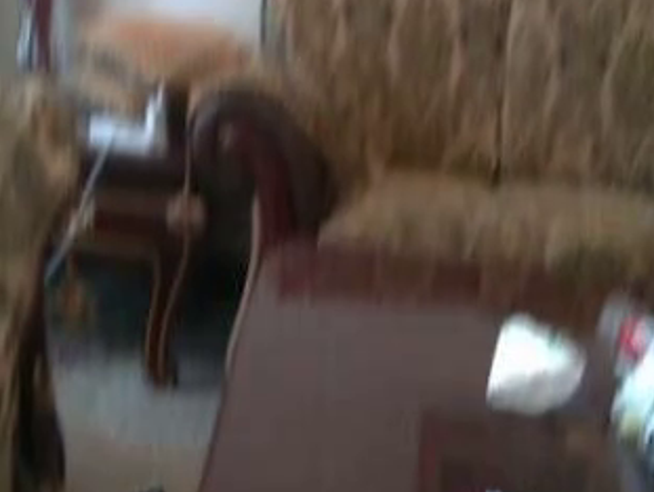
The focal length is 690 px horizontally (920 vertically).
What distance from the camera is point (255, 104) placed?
1.51m

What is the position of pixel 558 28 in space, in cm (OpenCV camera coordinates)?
(66.8, -47.3, 202.8)

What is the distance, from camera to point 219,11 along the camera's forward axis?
2292 mm

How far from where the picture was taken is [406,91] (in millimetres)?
2004

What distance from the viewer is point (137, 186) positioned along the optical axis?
1617 millimetres

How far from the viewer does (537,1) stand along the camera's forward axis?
2.04m

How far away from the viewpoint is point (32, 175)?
1.05m

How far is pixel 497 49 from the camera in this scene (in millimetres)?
2036

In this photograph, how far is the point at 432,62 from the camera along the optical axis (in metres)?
2.01

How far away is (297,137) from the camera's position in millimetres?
1526
